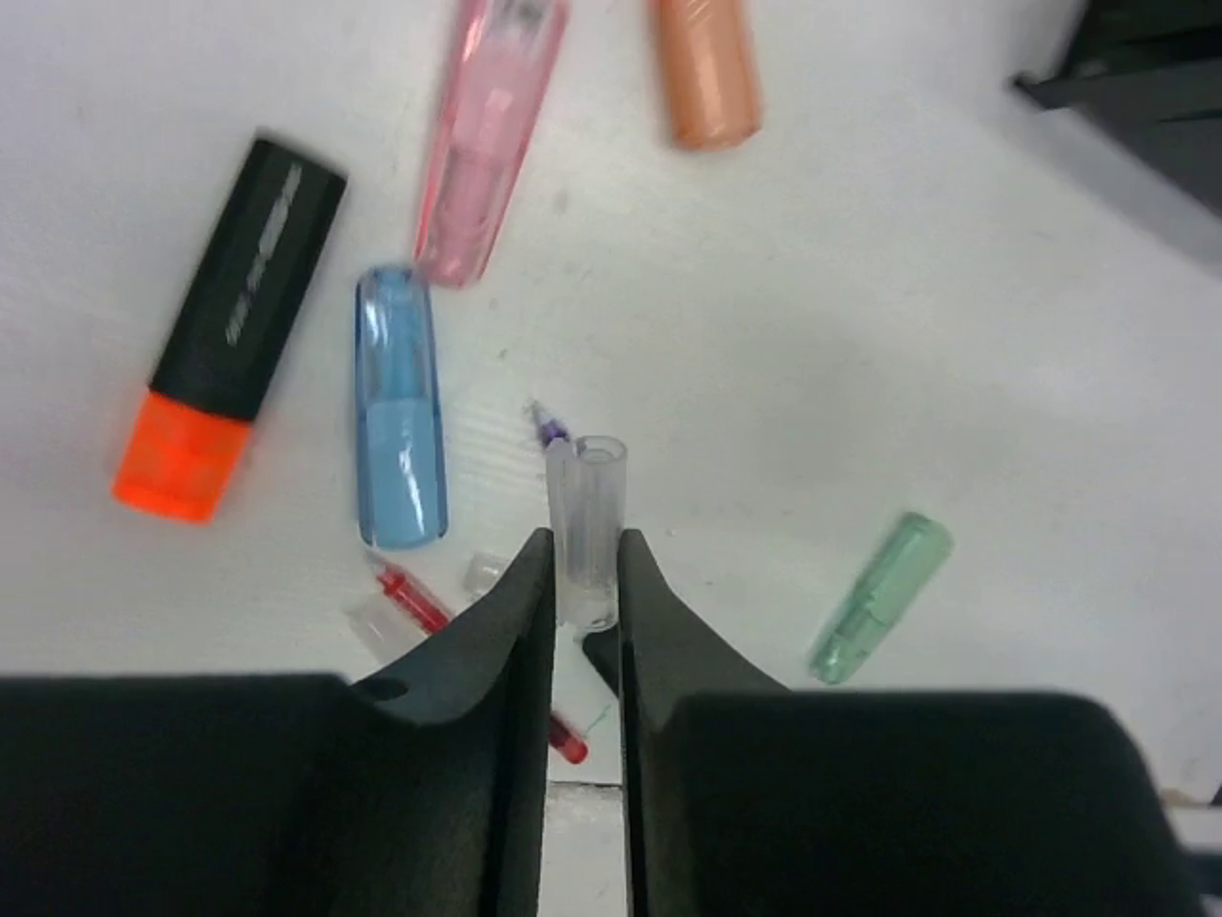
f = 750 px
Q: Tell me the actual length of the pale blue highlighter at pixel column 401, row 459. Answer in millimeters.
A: 83 millimeters
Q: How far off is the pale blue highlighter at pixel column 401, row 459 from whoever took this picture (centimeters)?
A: 22.0 centimeters
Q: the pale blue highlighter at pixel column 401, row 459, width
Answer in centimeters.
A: 2.3 centimeters
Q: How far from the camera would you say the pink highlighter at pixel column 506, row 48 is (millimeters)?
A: 196 millimeters
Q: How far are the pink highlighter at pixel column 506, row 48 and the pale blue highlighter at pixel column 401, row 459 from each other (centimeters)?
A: 11.6 centimeters
